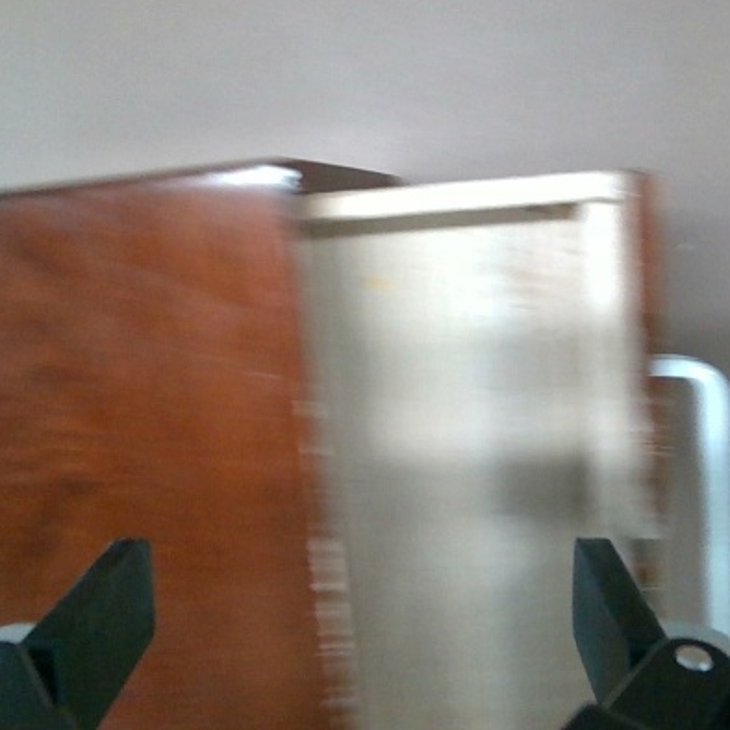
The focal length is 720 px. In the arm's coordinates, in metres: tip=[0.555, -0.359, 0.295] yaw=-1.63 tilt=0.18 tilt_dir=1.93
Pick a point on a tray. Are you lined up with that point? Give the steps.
Tray: pixel (458, 395)
Spot straight below the gripper: (445, 369)
Offset right in the image ≈ 0.007 m
Offset up in the image ≈ -0.012 m
Image right, in the arm's axes = (cos(yaw), sin(yaw)) = (cos(-1.63), sin(-1.63)) = (-0.059, -0.998)
Image up, in the arm's axes = (-sin(yaw), cos(yaw)) = (0.998, -0.059)
Move = offset right · image right + offset up · image up = 0.007 · (-0.059, -0.998) + (-0.012) · (0.998, -0.059) = (-0.012, -0.006) m
Target = tip + move = (0.555, -0.359) + (-0.012, -0.006) = (0.543, -0.365) m
Distance to move = √((-0.012)² + (-0.006)²) = 0.013 m
Lined up (within 0.02 m)? 0.013 < 0.02, so yes
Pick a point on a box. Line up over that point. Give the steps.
Box: pixel (50, 395)
Spot straight below the gripper: (445, 369)
Offset right in the image ≈ -0.146 m
Offset up in the image ≈ 0.007 m, ignoring height (the point only appears below the landing spot because of the viewpoint)
Image right, in the arm's axes = (cos(yaw), sin(yaw)) = (cos(-1.63), sin(-1.63)) = (-0.059, -0.998)
Image up, in the arm's axes = (-sin(yaw), cos(yaw)) = (0.998, -0.059)
Move = offset right · image right + offset up · image up = -0.146 · (-0.059, -0.998) + 0.007 · (0.998, -0.059) = (0.016, 0.145) m
Target = tip + move = (0.555, -0.359) + (0.016, 0.145) = (0.571, -0.214) m
Distance to move = √(0.016² + 0.145²) = 0.146 m
Lined up to begin with (within 0.02 m)? 0.146 ≥ 0.02, so no
